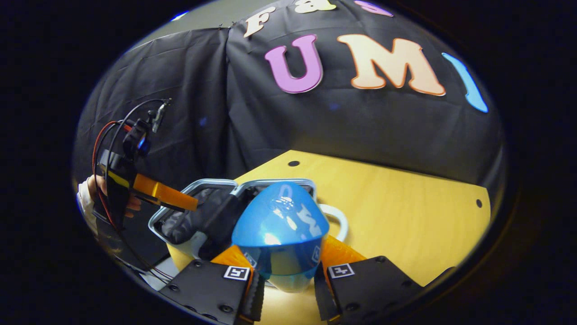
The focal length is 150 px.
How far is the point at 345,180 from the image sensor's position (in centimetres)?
47.7

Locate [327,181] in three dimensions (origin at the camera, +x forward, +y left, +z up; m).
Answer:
(0.493, -0.138, -0.057)

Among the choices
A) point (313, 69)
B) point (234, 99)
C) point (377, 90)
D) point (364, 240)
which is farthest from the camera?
point (234, 99)

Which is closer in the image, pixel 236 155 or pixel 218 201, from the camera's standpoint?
pixel 218 201

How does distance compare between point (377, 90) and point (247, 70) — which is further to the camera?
point (247, 70)

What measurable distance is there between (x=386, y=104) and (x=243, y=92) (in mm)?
739

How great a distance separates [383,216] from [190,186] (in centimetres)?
62.7

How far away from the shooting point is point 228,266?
0.218ft

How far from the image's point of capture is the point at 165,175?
63.1 centimetres

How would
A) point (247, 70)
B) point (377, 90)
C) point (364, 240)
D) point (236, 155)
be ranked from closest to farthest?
1. point (364, 240)
2. point (377, 90)
3. point (247, 70)
4. point (236, 155)

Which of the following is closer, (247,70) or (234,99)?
(247,70)

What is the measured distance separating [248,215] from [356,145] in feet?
1.809

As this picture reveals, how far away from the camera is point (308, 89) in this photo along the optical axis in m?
0.503

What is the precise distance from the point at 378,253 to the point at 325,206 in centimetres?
18.3

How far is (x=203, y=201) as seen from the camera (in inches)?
16.13

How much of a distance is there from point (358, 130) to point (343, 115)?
3.36 inches

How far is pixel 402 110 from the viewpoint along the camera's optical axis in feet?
1.100

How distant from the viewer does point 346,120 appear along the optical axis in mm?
490

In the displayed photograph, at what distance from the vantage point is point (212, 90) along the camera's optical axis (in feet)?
2.249

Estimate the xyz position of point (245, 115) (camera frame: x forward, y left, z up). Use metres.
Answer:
(0.802, 0.263, 0.354)

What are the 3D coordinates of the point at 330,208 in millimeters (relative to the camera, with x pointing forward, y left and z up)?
(305, -95, -107)

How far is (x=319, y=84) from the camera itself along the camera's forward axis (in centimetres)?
47.2

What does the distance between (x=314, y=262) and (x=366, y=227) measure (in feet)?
0.957
